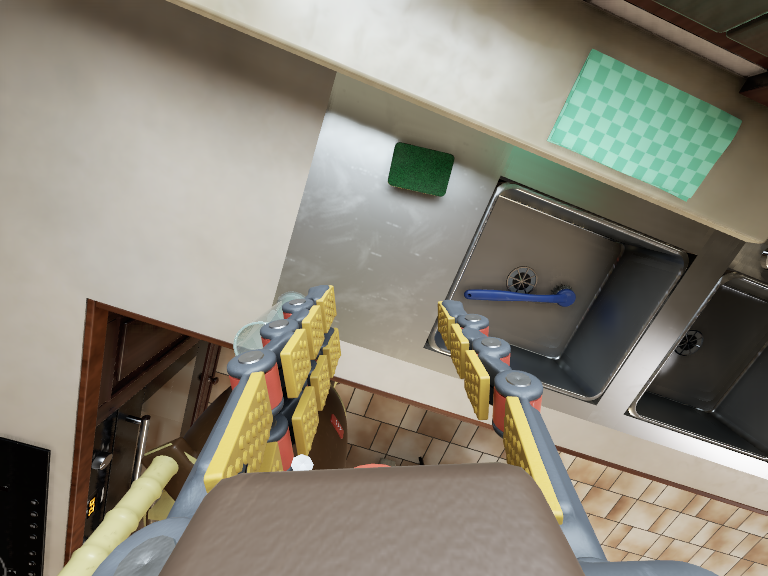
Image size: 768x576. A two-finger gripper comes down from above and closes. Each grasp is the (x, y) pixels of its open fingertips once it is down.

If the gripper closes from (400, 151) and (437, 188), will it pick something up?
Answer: No

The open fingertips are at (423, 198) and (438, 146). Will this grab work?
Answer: Yes

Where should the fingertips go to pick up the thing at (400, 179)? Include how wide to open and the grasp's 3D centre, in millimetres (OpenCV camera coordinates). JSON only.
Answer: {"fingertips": [[413, 197], [425, 142]], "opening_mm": 85, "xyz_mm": [58, -191, 522]}

